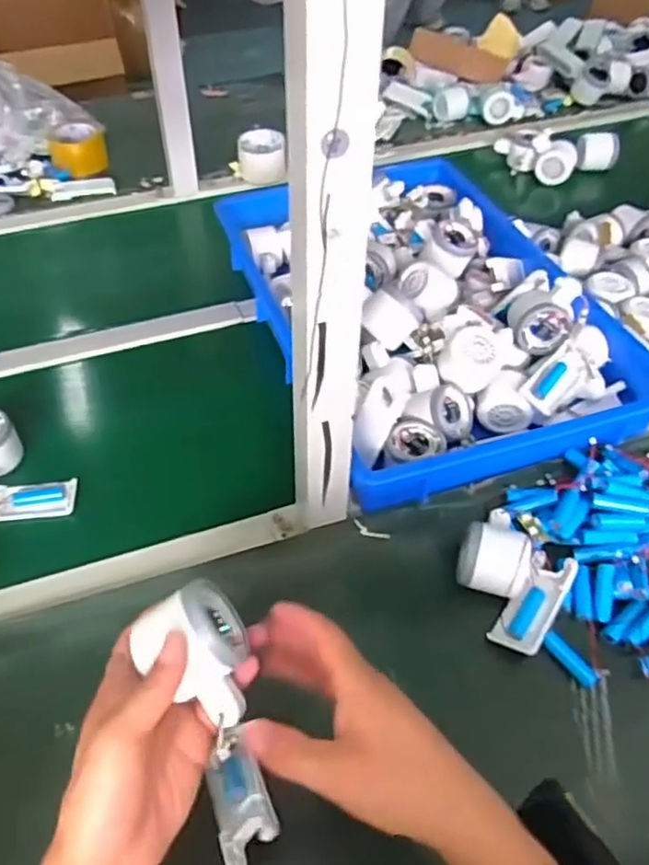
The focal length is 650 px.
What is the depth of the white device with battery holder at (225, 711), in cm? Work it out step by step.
Edges: (166, 597), (275, 839)
Real size ≈ 16.6 cm
Size in the image = √((275 - 166)² + (839 - 597)²) = 265 px
Depth = focal length · real size / size in the image = 650 · 16.6 / 265 = 40.7 cm
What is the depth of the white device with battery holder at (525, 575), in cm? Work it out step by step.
Edges: (533, 543), (486, 636)
Real size ≈ 9.1 cm
Size in the image = √((533 - 486)² + (636 - 543)²) = 104 px
Depth = focal length · real size / size in the image = 650 · 9.1 / 104 = 56.9 cm
